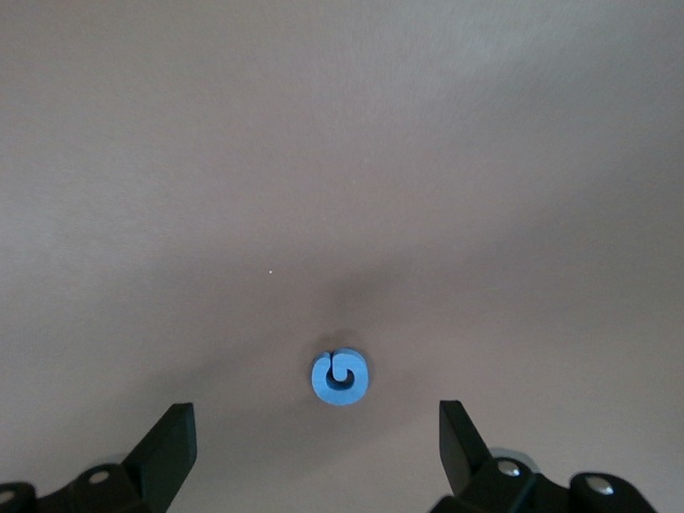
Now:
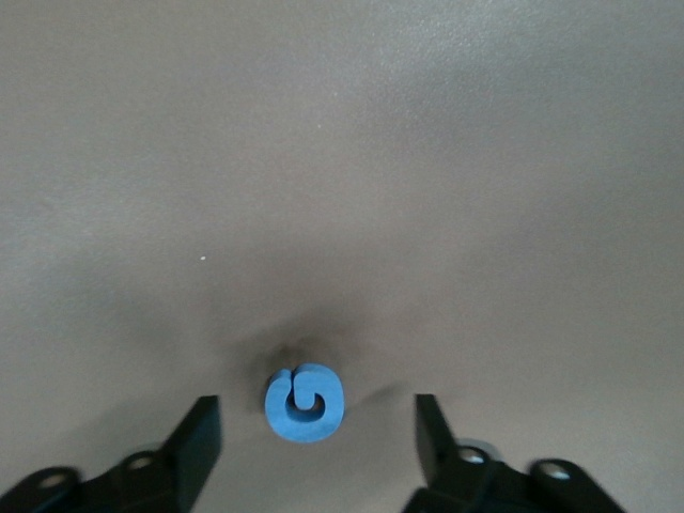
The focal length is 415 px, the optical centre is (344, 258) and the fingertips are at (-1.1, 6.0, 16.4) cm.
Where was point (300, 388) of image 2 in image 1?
[337, 365]
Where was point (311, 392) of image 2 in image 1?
[344, 369]
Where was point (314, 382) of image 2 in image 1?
[347, 361]
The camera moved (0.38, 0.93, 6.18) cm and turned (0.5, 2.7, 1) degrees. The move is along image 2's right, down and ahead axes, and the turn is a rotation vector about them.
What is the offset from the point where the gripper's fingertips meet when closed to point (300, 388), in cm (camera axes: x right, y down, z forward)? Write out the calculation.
Same point in image 1: (337, 365)
Lens distortion: small
Corrected for the turn = (337, 365) rotated by (-0.5, -2.7, -1) degrees = (319, 369)
Disparity in x = 319 - 300 = 19 px
Pixels from centre = 319 - 344 = -25 px
Depth = (focal length · move right - pixels from centre · move ahead) / disparity = (415 · 0.38 - (-25) · 6.18) / 19 = (157.7 - (-154.5)) / 19 = 312.2 / 19 = 16.4 cm
Right of the camera = (x - centre x) · depth / focal length = (300 - 344) · 16.4 / 415 = -1.7 cm
Down from the camera = (y - centre y) · depth / focal length = (388 - 258) · 16.4 / 415 = 5.1 cm
From the fingertips = (right, down, depth) - fingertips = (-1.7, 5.1, 16.4) - (-1.1, 6.0, 16.4) = (-0.6, -0.9, 0.0) cm
Between the fingers? yes
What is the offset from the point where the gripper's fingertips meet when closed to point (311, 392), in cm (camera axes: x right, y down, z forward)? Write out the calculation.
Same point in image 1: (344, 369)
Lens distortion: small
Corrected for the turn = (344, 369) rotated by (-0.5, -2.7, -1) degrees = (326, 373)
Disparity in y = 373 - 392 = -19 px
Pixels from centre = 373 - 258 = 115 px
Depth = (focal length · move down - pixels from centre · move ahead) / disparity = (415 · 0.93 - 115 · 6.18) / (-19) = (385.95 - 710.7) / (-19) = -324.75 / (-19) = 17.1 cm
Right of the camera = (x - centre x) · depth / focal length = (311 - 344) · 17.1 / 415 = -1.4 cm
Down from the camera = (y - centre y) · depth / focal length = (392 - 258) · 17.1 / 415 = 5.5 cm
From the fingertips = (right, down, depth) - fingertips = (-1.4, 5.5, 17.1) - (-1.1, 6.0, 16.4) = (-0.3, -0.5, 0.7) cm
Between the fingers? maybe
